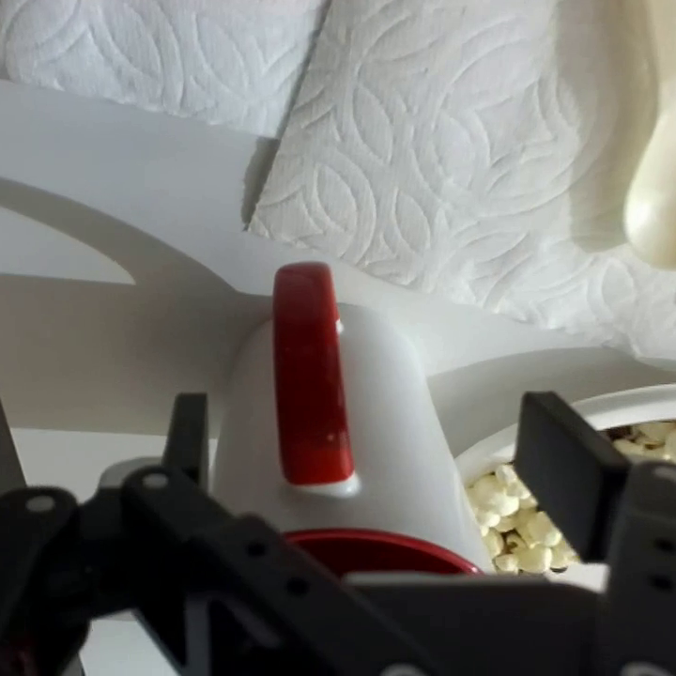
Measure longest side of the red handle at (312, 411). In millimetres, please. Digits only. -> 55
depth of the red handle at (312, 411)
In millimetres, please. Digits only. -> 155
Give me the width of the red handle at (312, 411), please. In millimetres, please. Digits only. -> 15
